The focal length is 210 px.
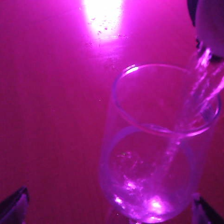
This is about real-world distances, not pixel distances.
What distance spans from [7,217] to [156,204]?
0.236 metres

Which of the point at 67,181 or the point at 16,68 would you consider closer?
the point at 67,181

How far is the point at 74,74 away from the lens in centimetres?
47.6

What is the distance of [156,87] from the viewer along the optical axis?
44.8cm

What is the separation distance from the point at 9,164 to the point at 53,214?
0.107 metres

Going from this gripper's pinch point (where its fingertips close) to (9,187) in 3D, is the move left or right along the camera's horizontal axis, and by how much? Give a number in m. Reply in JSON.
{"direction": "left", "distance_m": 0.139}

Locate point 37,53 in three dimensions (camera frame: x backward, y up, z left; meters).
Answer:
(-0.528, 0.139, 0.177)

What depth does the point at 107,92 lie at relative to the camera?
437mm

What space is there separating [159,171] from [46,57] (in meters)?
0.373

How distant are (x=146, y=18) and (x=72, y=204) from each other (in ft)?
1.928

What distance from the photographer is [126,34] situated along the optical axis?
600mm

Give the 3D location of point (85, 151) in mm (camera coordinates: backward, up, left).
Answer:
(-343, -63, 42)

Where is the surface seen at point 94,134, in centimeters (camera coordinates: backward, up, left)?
(-36.4, -3.9, 3.0)

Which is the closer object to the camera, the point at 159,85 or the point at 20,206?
the point at 20,206

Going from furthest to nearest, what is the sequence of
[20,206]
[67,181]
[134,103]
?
[134,103] > [67,181] > [20,206]

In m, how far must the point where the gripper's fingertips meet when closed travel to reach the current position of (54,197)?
0.227

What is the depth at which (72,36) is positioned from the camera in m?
0.586

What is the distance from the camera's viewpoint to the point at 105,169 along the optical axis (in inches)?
12.62

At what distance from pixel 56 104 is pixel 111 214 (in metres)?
0.225

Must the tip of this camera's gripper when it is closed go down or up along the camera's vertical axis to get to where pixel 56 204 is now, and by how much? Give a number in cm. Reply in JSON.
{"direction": "down", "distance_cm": 8.4}

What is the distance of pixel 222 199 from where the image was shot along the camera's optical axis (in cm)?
28.4

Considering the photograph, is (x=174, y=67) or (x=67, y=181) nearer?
(x=67, y=181)

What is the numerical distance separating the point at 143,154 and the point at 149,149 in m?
0.014

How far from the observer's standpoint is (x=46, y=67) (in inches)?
19.35

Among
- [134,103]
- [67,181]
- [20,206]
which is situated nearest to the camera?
[20,206]

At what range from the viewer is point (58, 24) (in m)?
0.627

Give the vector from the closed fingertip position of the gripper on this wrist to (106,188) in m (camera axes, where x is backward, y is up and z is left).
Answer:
(-0.206, -0.070, 0.007)
